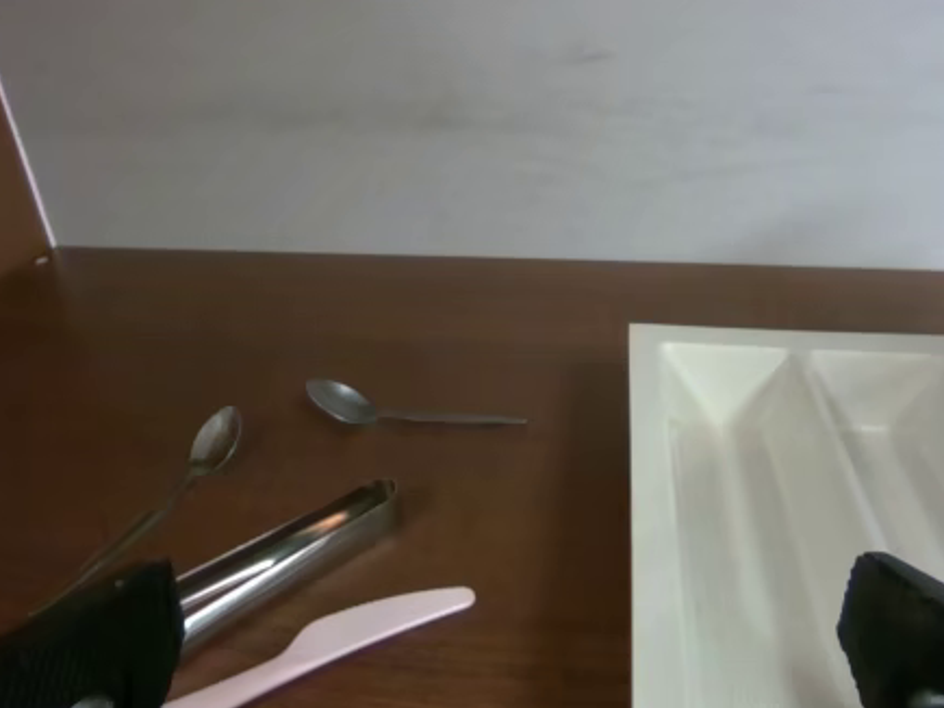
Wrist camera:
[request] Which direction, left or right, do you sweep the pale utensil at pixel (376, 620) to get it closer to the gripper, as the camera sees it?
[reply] Right
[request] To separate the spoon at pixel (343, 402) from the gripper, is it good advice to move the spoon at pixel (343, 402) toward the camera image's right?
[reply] No
